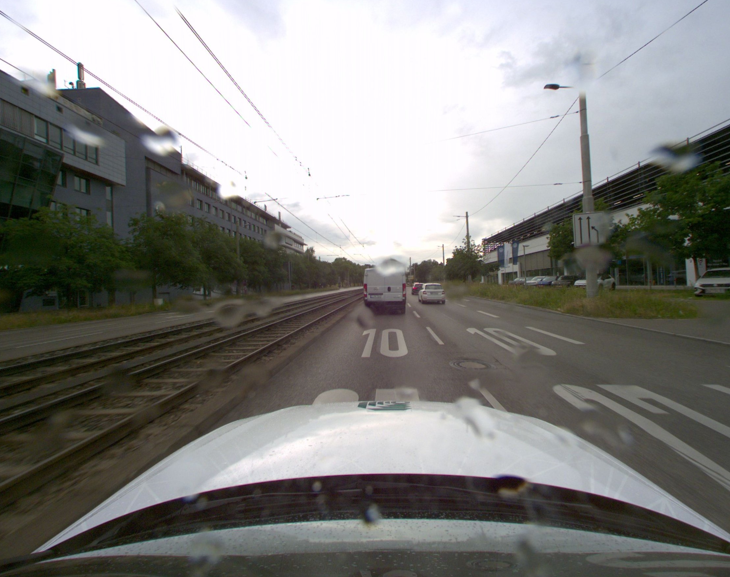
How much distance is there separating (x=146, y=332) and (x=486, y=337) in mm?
10976

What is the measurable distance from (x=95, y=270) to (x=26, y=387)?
22.6 meters

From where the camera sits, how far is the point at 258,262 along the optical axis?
48.6 meters

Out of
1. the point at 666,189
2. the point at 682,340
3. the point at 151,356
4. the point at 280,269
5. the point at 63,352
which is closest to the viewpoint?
the point at 151,356

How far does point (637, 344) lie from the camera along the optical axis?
7266 mm

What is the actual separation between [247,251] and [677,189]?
156 ft

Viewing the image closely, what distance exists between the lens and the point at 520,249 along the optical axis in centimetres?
6254

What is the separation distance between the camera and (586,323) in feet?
35.9

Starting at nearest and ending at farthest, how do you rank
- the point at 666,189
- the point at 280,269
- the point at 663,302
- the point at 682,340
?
1. the point at 682,340
2. the point at 663,302
3. the point at 666,189
4. the point at 280,269

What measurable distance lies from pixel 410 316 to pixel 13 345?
1398 centimetres

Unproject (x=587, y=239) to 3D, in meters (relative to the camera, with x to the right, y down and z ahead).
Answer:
(10.50, -2.29, 14.47)

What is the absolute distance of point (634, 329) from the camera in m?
9.54

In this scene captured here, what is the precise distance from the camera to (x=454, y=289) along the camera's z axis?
4325cm

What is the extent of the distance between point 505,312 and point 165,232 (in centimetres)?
3132

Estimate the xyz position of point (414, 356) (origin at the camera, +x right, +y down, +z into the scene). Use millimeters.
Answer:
(1030, 1381, 6551)

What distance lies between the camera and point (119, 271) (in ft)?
86.3

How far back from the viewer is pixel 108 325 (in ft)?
57.0

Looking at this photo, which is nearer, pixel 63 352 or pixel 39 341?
pixel 63 352

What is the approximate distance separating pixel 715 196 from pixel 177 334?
27487 mm

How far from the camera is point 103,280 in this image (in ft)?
78.1

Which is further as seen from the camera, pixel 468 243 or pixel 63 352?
pixel 468 243

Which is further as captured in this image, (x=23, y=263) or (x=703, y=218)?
(x=23, y=263)

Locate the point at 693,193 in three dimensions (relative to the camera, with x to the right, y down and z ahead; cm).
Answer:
(1988, -566, 1819)
